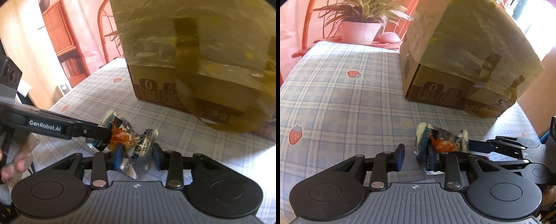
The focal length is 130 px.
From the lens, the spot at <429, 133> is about 0.165 m away.
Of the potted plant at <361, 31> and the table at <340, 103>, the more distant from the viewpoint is the potted plant.
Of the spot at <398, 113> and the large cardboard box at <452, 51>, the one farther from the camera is the spot at <398, 113>.
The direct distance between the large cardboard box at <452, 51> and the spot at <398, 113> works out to 0.127 m.
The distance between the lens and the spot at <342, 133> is 0.151 m.
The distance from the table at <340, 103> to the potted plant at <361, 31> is 0.312 m.
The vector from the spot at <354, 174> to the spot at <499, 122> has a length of 0.386 m.
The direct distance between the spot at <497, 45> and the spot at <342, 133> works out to 0.260 m.
